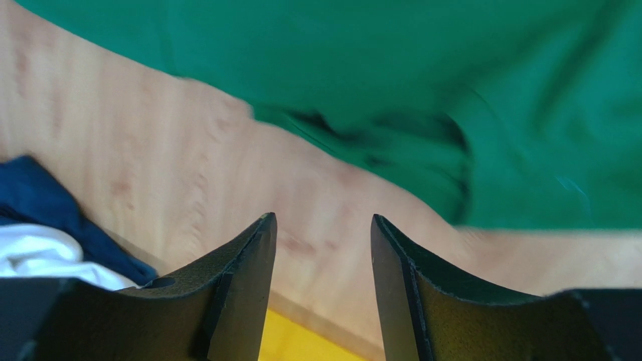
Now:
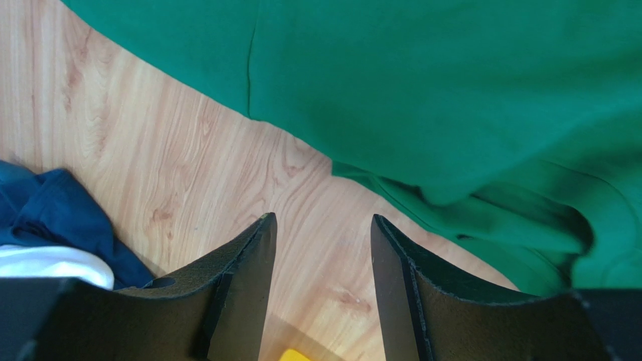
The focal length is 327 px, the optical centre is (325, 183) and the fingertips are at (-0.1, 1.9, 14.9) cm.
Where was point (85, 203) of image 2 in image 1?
[49, 184]
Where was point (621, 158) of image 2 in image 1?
[485, 70]
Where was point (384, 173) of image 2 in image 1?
[287, 105]
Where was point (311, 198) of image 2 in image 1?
[247, 150]
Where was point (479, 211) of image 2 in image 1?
[381, 136]
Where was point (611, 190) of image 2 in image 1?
[477, 97]
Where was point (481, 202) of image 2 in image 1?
[382, 128]
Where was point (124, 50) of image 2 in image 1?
[60, 29]
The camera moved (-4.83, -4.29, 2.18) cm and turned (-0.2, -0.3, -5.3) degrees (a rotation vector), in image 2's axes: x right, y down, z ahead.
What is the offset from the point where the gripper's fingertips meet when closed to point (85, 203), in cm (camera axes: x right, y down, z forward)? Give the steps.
In image 1: (49, 184)
Lens distortion: small
Corrected for the turn = (49, 184) rotated by (0.2, 0.3, 5.3) degrees = (53, 158)
Shift in y = 158 - 203 = -45 px
Pixels from centre = 158 - 183 = -25 px
Depth = (focal length × move down - pixels from centre × move ahead) / shift = (327 × (-4.29) - (-25) × 2.18) / (-45) = (-1402.83 - (-54.5)) / (-45) = -1348.33 / (-45) = 30.0 cm
Right of the camera ≈ -22.3 cm
Down from the camera ≈ 1.8 cm
Offset = (right, down, depth) - fingertips = (-22.3, 1.8, 30.0) - (-0.1, 1.9, 14.9) = (-22.2, -0.1, 15.1) cm
Between the fingers? no
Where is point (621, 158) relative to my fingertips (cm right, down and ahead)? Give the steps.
In image 1: (485, 70)
Lens distortion: small
Corrected for the turn = (485, 70) rotated by (0.2, 0.3, 5.3) degrees = (497, 84)
Shift in x = 497 - 621 = -124 px
Pixels from centre = 497 - 325 = 172 px
Depth = (focal length × move right - pixels from centre × move ahead) / shift = (327 × (-4.83) - 172 × 2.18) / (-124) = (-1579.41 - 374.96) / (-124) = -1954.37 / (-124) = 15.8 cm
Right of the camera ≈ 14.5 cm
Down from the camera ≈ -1.2 cm
Offset = (right, down, depth) - fingertips = (14.5, -1.2, 15.8) - (-0.1, 1.9, 14.9) = (14.6, -3.1, 0.9) cm
Between the fingers? no
